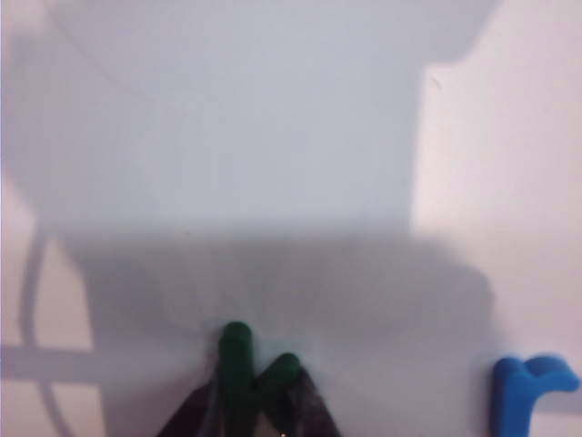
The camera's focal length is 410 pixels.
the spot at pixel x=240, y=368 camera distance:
0.09 m.
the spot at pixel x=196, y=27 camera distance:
0.08 m.
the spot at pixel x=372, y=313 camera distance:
0.09 m.
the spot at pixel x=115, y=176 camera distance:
0.09 m.
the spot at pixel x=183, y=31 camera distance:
0.08 m.
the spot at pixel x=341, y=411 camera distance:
0.10 m.
